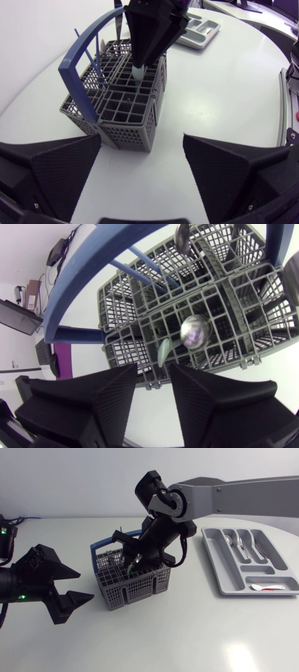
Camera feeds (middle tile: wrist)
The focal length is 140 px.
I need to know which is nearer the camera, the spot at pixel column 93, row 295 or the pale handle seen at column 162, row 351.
the pale handle seen at column 162, row 351

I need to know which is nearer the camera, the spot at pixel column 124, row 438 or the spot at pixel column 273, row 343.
the spot at pixel column 273, row 343

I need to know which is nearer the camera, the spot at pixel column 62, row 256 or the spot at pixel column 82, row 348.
the spot at pixel column 82, row 348

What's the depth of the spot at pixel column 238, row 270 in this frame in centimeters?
9.3 cm

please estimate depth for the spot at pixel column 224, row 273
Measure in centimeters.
10.0 cm

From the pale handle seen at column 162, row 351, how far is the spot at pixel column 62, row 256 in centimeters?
88.7 cm

